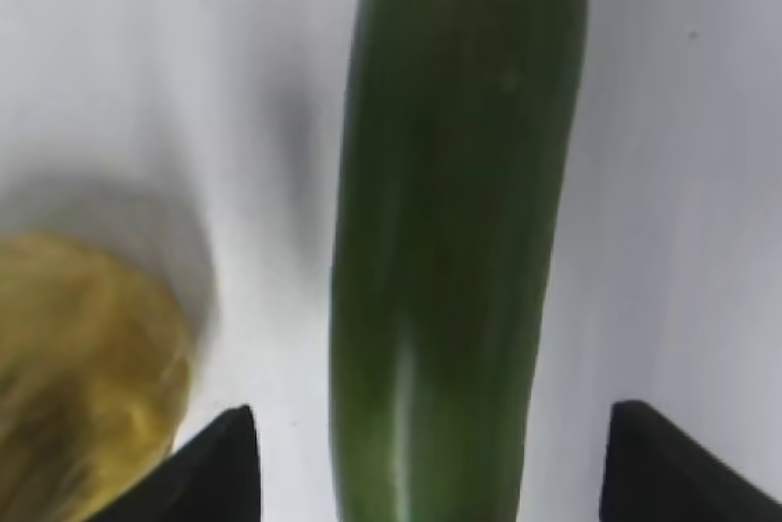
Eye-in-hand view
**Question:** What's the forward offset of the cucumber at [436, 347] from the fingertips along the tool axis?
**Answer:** 0.018 metres

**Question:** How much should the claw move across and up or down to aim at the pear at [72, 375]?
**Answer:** Left 0.064 metres, then up 0.011 metres

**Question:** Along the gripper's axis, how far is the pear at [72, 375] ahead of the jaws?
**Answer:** 0.010 metres

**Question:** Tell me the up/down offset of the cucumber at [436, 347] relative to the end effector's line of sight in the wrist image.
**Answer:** Up 0.011 metres

